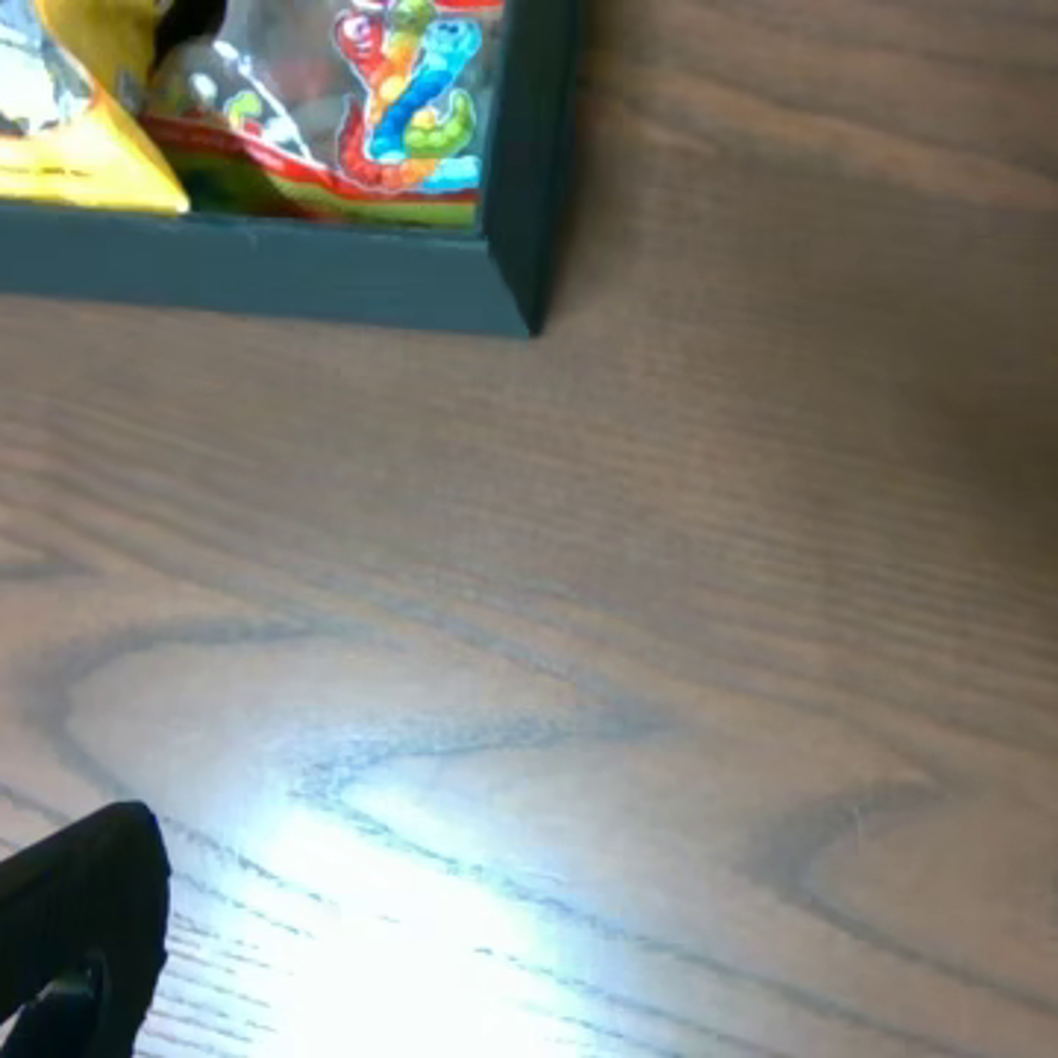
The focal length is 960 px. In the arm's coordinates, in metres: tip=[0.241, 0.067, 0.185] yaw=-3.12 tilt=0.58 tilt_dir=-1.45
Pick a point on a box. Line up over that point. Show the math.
Box: at (404, 277)
Going straight down, the gripper lands at: (655, 739)
Error right in the image ≈ -0.066 m
Error up in the image ≈ 0.123 m
Image right, in the arm's axes = (cos(yaw), sin(yaw)) = (cos(-3.12), sin(-3.12)) = (-1.000, -0.022)
Image up, in the arm's axes = (-sin(yaw), cos(yaw)) = (0.022, -1.000)
Move = error right × image right + error up × image up = -0.066 × (-1.000, -0.022) + 0.123 × (0.022, -1.000) = (0.069, -0.122) m
Target = tip + move = (0.241, 0.067) + (0.069, -0.122) = (0.310, -0.055) m
Length of the move = √(0.069² + (-0.122)²) = 0.140 m
Lined up before the move (within 0.02 m)? 0.140 ≥ 0.02, so no
